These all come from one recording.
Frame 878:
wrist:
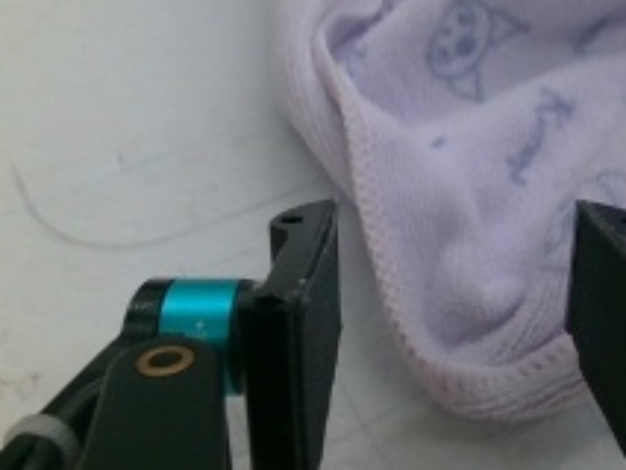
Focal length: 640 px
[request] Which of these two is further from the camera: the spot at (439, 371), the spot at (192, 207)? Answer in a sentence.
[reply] Looking at the spot at (439, 371) and the spot at (192, 207), the one further back is the spot at (192, 207).
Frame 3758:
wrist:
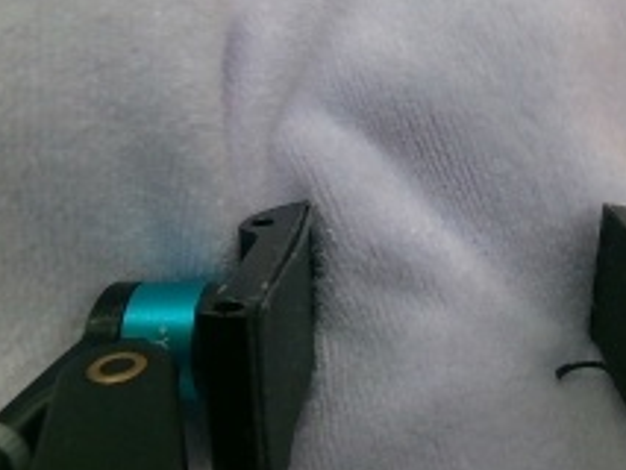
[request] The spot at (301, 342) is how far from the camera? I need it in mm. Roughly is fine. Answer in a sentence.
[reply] The camera is separated from the spot at (301, 342) by 100 mm.
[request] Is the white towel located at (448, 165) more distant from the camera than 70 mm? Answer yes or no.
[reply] Yes
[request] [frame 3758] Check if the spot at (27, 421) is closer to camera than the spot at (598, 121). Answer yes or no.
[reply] Yes
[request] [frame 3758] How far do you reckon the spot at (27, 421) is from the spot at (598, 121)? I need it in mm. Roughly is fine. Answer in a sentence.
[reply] Taking depth into account, the spot at (27, 421) and the spot at (598, 121) are 117 mm apart.
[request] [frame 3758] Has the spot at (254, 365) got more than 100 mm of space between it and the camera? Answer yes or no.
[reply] No
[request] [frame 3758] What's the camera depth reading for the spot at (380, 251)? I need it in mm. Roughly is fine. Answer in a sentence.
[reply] The picture puts the spot at (380, 251) at a depth of 115 mm.
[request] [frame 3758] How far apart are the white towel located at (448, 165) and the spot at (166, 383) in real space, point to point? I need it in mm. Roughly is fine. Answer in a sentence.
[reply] Going straight from the white towel located at (448, 165) to the spot at (166, 383) covers 73 mm.
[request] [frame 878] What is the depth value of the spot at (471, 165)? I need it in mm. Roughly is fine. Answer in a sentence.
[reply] Relative to the camera, the spot at (471, 165) sits at a depth of 131 mm.
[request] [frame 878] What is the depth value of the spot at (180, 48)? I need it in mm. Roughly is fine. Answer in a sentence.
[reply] Measured from the camera, the spot at (180, 48) is 183 mm away.
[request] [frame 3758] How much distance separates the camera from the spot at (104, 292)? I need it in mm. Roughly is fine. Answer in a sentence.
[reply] The spot at (104, 292) has a depth from the camera of 93 mm.
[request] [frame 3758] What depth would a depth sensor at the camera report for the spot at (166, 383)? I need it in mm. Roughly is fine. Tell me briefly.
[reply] The depth of the spot at (166, 383) is 74 mm.
